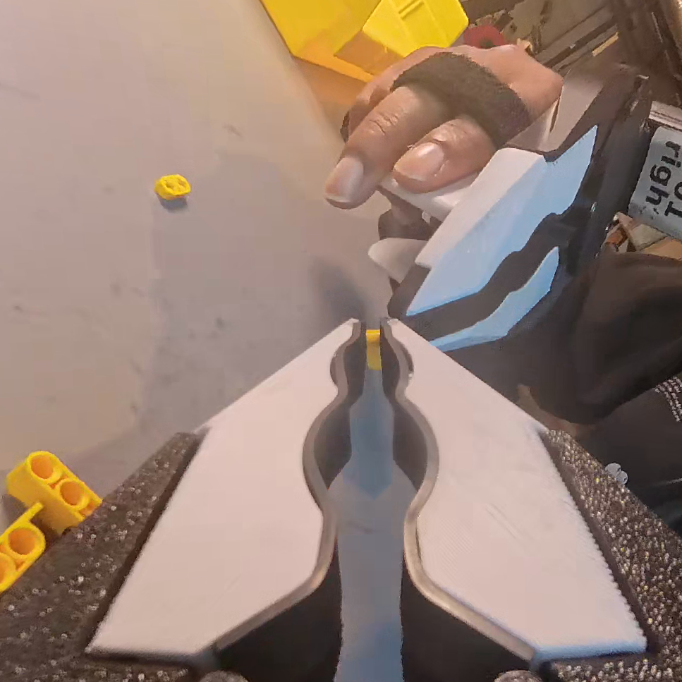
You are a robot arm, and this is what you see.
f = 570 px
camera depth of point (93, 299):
17 centimeters.
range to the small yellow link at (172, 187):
22 centimeters.
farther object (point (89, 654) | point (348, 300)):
Point (348, 300).
